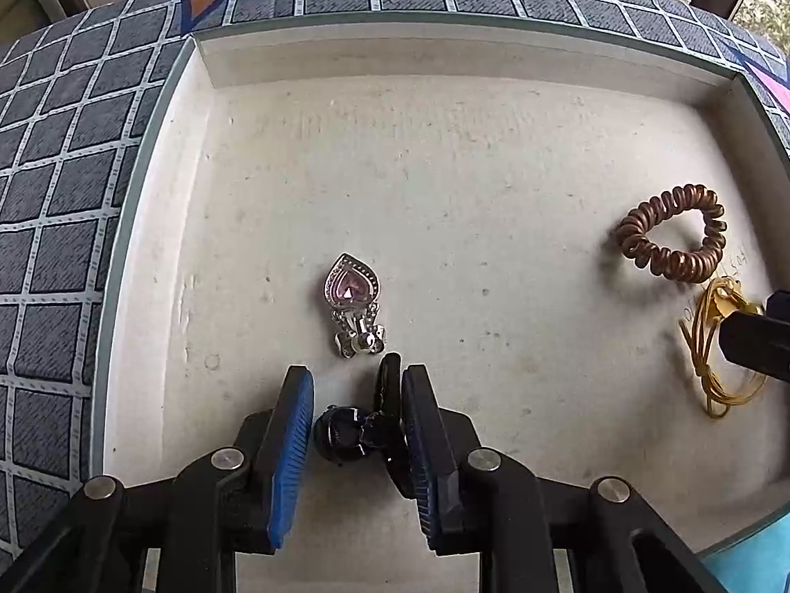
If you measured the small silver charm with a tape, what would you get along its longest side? Roughly 32 millimeters.
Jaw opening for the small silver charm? Close to 14 millimeters.
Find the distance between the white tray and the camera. 160 millimeters.
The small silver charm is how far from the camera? Its depth is about 135 millimeters.
